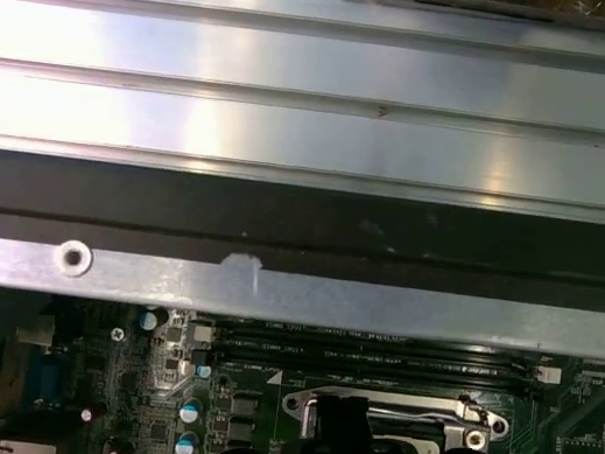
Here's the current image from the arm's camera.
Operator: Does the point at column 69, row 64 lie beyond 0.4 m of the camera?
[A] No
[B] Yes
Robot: A
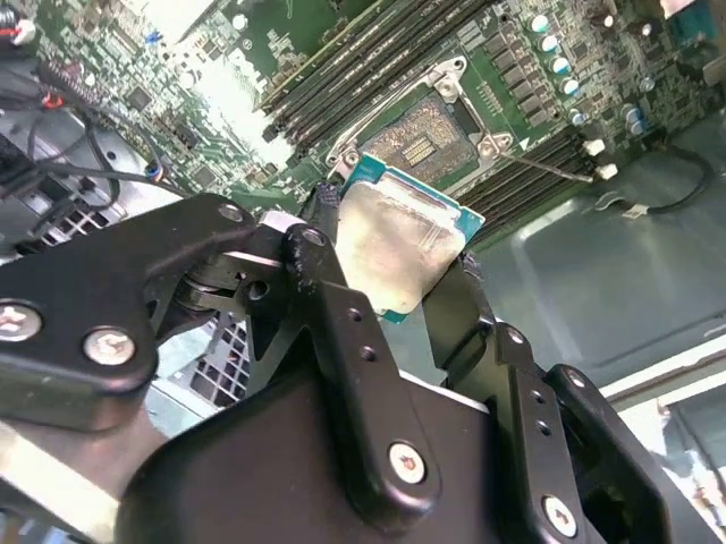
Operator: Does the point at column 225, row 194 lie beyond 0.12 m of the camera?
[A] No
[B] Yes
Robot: B
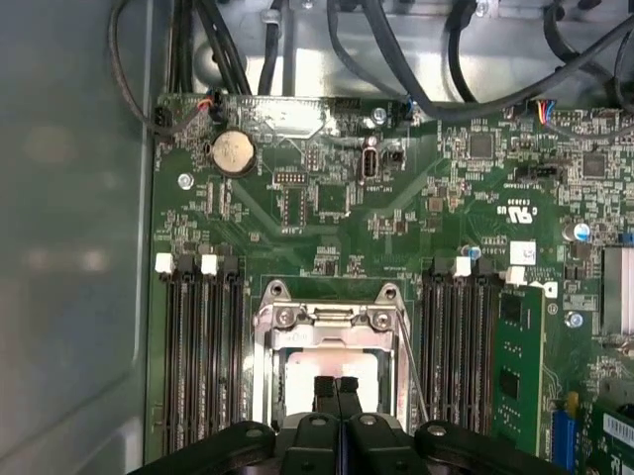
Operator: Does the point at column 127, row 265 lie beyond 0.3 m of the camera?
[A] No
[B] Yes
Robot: A
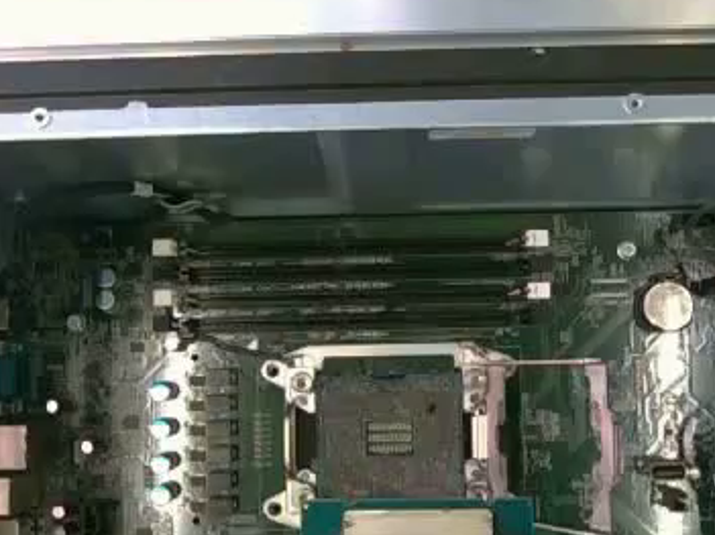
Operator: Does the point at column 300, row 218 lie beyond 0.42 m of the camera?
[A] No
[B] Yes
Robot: A
